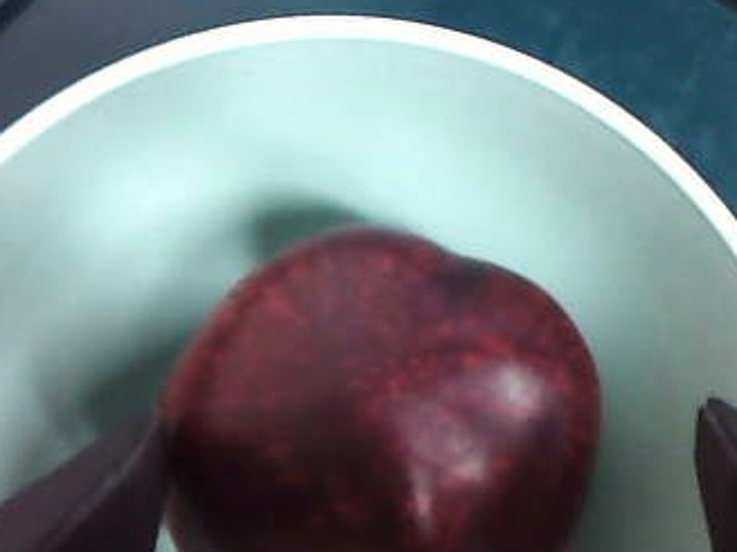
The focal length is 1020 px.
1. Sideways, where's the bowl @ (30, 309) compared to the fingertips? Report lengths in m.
Best guess: 0.06 m left.
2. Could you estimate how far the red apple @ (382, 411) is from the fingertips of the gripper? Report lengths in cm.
The fingertips are 1 cm from the red apple @ (382, 411).
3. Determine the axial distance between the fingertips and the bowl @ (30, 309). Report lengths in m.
Around 0.02 m to go.
